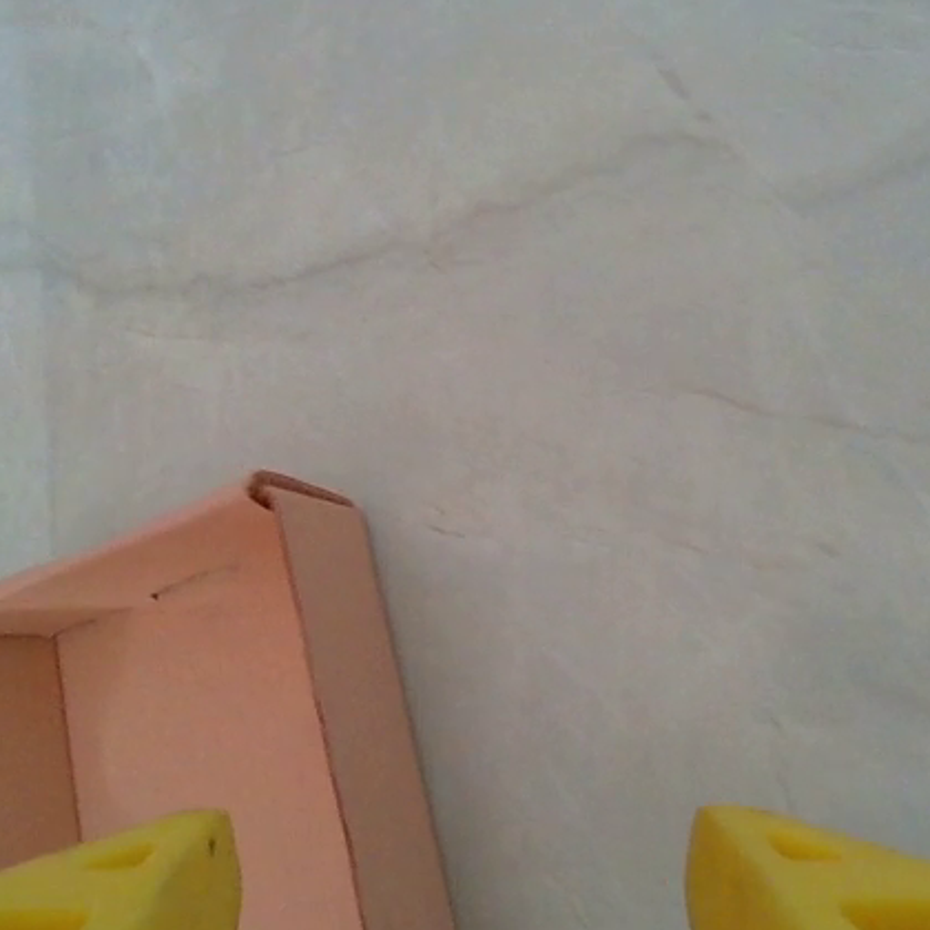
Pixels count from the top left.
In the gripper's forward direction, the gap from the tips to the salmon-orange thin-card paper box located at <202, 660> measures 4.5 in.
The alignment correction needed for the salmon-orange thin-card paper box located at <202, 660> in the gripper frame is 2.5 in to the left and 2.2 in down.
